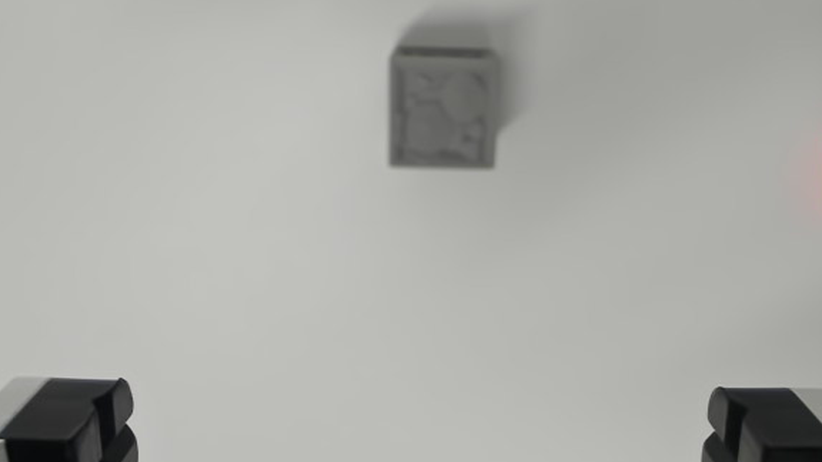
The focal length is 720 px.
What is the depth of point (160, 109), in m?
0.409
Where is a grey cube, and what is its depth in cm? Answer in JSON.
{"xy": [444, 103], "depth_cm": 35.5}
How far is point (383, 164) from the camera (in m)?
0.416
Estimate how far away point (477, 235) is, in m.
0.428
